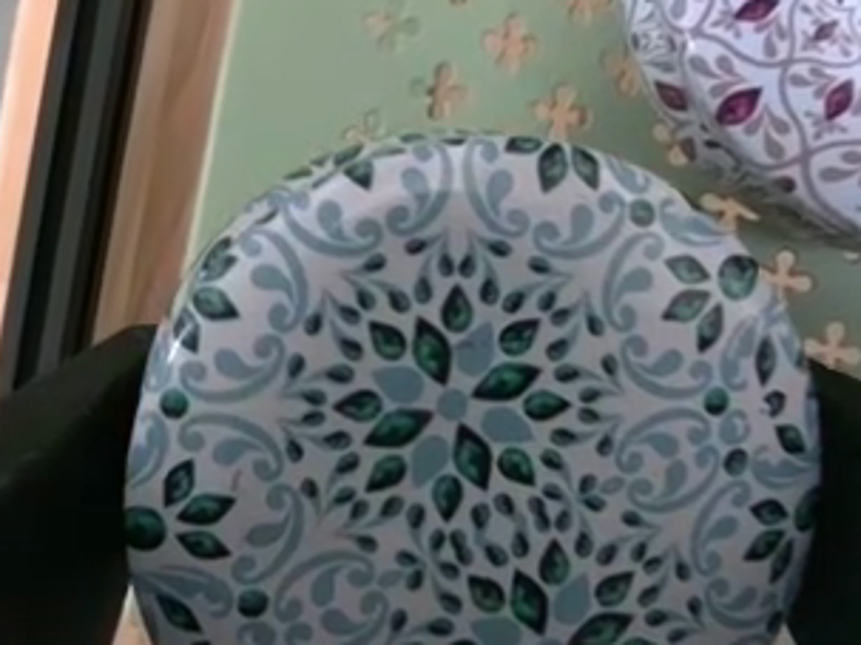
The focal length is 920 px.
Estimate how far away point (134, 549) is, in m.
0.081
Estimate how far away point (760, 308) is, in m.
0.082
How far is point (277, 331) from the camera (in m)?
0.081
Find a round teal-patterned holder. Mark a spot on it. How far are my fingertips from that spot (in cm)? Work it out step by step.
Where the fingertips would meet: pixel (443, 370), depth ≈ 11.0 cm
Round teal-patterned holder: pixel (473, 458), depth ≈ 8.3 cm
Forward = object depth - fingertip depth = 8.3 - 11.0 = -2.7 cm
Right of the fingertips ≈ 0.0 cm
Down from the fingertips ≈ 0.3 cm
Total distance = sqrt(forward^2 + right^2 + down^2) = sqrt((-2.7)^2 + 0.0^2 + 0.3^2) = 2.7 cm
